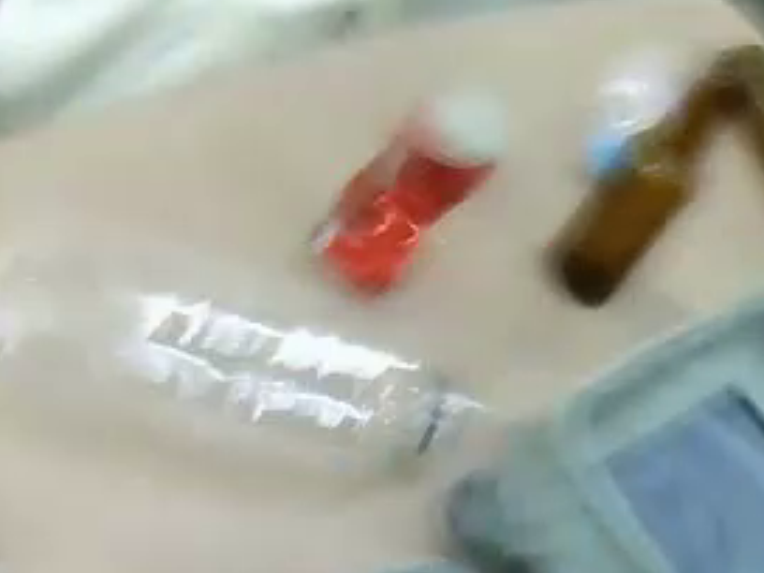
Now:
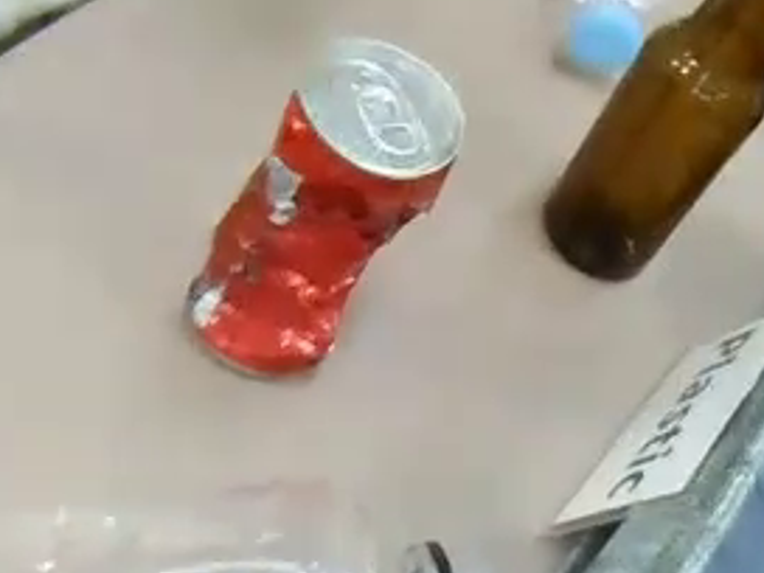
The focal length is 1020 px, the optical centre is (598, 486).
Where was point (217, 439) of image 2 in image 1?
[314, 315]
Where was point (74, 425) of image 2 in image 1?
[228, 280]
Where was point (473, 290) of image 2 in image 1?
[492, 286]
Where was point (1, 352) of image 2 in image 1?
[191, 229]
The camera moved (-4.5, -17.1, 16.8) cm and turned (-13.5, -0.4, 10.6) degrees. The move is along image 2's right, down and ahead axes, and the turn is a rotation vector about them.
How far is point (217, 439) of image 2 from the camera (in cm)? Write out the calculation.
In image 1: (314, 315)
Lens distortion: too large to triangulate
Estimated depth ≈ 34.2 cm
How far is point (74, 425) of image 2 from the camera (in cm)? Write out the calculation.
In image 1: (228, 280)
Lens distortion: too large to triangulate
Estimated depth ≈ 32.1 cm
